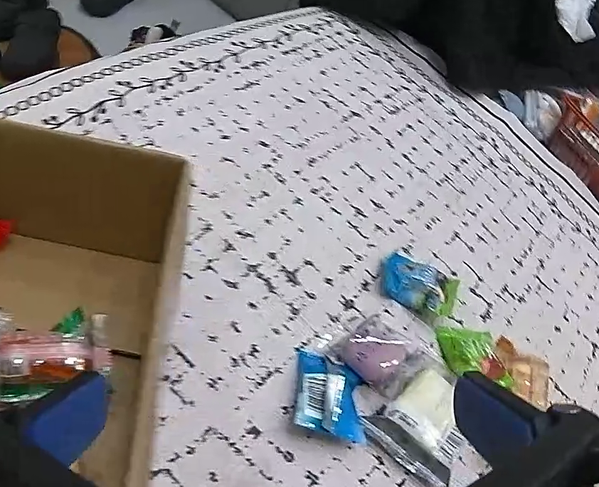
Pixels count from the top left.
Question: how far away is the surface at x=175, y=446 from the camera in this shot
[mm] Return JSON.
Answer: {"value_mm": 272}

Question: depth from camera for the surface at x=357, y=404
[mm] Return JSON.
Answer: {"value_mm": 326}

Question: Determine the distance from the surface at x=357, y=404 to the surface at x=297, y=190. [mm] Return JSON.
Answer: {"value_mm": 179}

